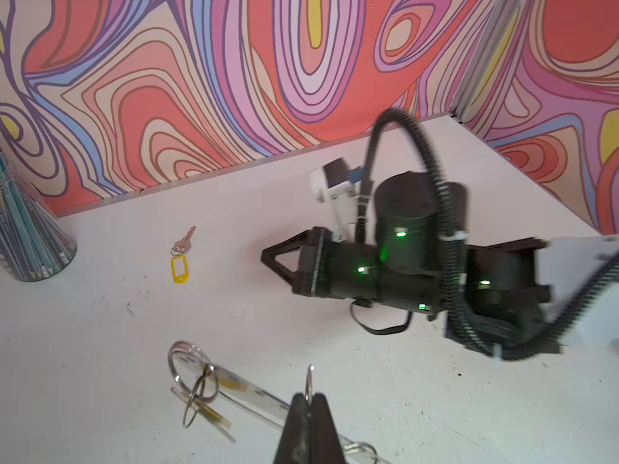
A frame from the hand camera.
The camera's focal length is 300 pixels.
Operator: Which way to the yellow tag at (180, 278) from the tool tip, left or right?
1) left
2) right
Robot: 1)
Operator: how far is the yellow tag at (180, 278) in front of gripper along the direction its pointing
1) 31.8 centimetres
2) 100.0 centimetres
3) 56.4 centimetres
4) 17.9 centimetres
Robot: 1)
Operator: What is the current distance between the fingertips and the silver key at (184, 244)?
1) 431.1 centimetres
2) 93.7 centimetres
3) 43.7 centimetres
4) 200.9 centimetres
Robot: 3)
Operator: Give the horizontal offset in the image from the fingertips to the pencil cup at (2, 215).
1) 35.1 centimetres left
2) 35.1 centimetres right
Robot: 1)
Operator: fingertips to the pencil cup at (2, 215), forward component along the gripper's pointing direction only?
1) 13.3 centimetres
2) 26.8 centimetres
3) 6.6 centimetres
Robot: 2)
